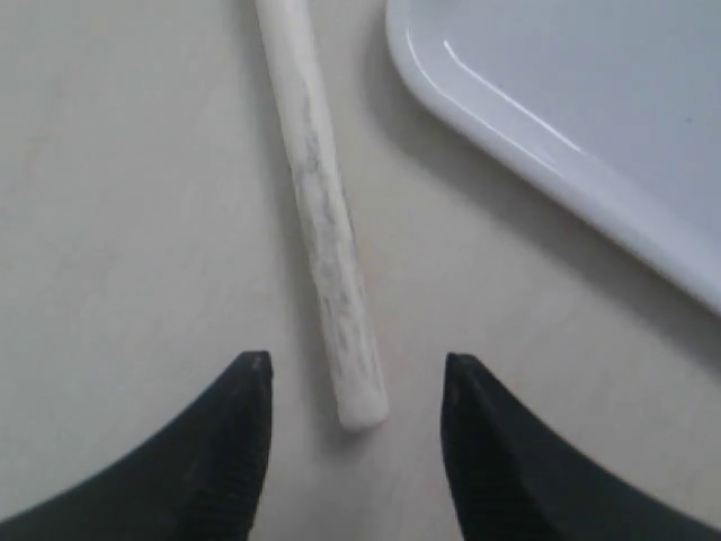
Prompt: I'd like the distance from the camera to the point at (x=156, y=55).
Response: 157 mm

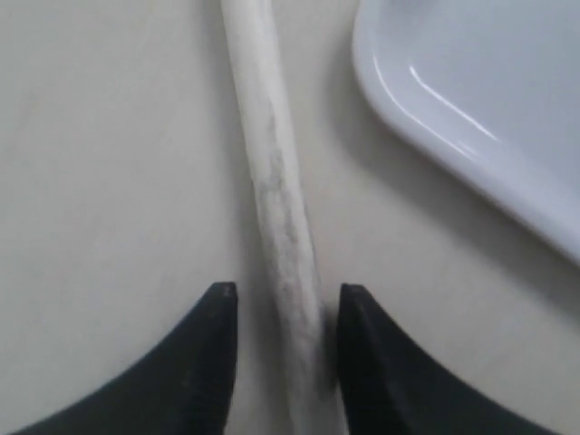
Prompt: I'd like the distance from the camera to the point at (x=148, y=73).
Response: 130 mm

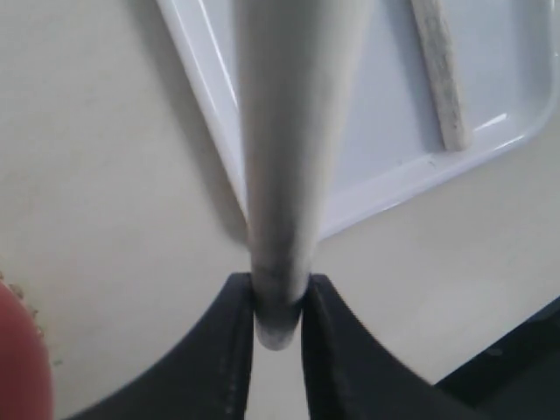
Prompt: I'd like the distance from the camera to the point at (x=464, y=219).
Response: 274 mm

